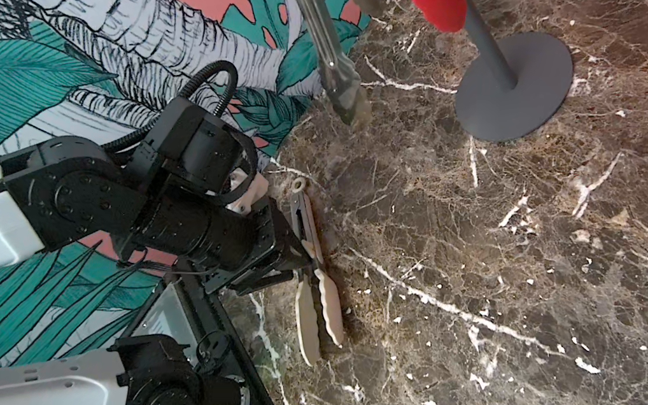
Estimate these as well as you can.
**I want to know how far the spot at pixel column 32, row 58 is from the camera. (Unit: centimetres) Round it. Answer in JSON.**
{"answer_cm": 59}

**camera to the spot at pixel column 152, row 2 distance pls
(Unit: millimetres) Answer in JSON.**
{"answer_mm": 618}

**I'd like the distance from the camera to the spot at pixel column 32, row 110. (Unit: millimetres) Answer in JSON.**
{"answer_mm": 617}

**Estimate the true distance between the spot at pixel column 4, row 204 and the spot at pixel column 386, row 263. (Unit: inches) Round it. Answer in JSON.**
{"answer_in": 13}

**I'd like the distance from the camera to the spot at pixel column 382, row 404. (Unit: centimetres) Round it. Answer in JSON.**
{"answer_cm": 42}

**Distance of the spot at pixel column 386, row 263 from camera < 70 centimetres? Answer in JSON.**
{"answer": true}

